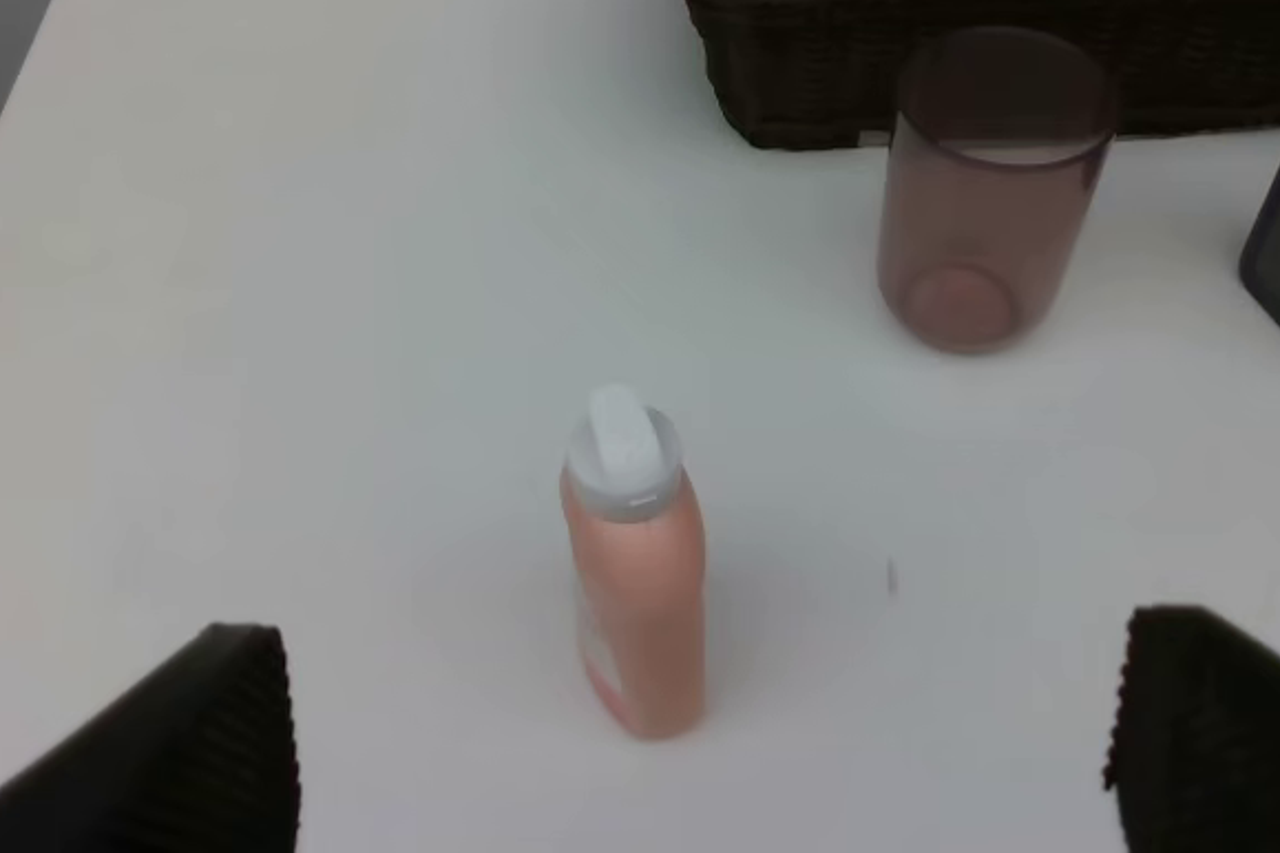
gripper aperture needed for the pink bottle?
1.3 in
Please tell me the depth of the pink bottle as seen from the camera.
12.2 in
